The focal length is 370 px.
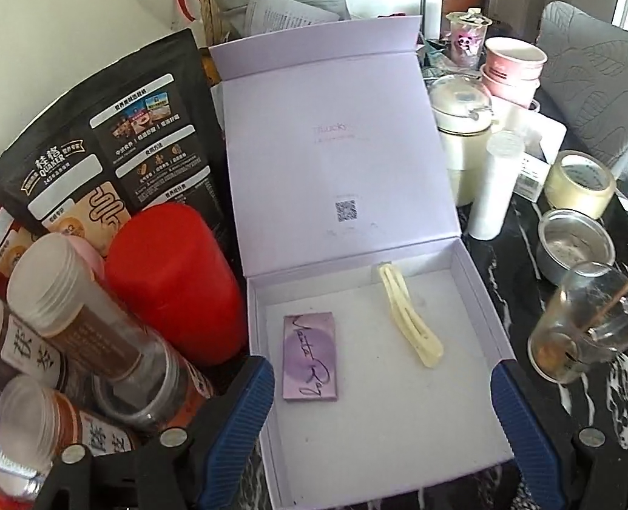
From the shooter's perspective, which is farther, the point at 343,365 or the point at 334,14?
the point at 334,14

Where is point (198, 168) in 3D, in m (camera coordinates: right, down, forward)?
(-0.118, -0.085, 0.356)

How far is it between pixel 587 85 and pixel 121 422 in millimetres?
890

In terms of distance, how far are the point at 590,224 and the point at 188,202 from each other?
458 mm

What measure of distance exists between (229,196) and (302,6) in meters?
0.282

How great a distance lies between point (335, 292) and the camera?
0.408m

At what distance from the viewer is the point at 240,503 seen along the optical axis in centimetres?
28.9

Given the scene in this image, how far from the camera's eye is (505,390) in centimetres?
9.1

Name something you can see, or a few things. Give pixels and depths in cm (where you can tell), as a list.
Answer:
- small purple card case (311,358): 34.9 cm
- red canister (175,278): 27.6 cm
- glass mug (587,327)
- open lilac box (381,436): 30.8 cm
- cream hair clip (411,316): 35.4 cm

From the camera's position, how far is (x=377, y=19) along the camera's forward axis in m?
0.329

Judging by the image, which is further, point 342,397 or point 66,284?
point 342,397

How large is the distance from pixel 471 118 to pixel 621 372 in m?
0.330

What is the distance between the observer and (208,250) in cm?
30.3

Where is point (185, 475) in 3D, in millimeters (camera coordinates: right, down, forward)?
(-30, 47, 67)

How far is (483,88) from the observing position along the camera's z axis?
1.191ft

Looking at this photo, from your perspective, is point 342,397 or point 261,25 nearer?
point 342,397

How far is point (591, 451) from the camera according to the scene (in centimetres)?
5.5

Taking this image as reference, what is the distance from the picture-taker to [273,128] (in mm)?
378
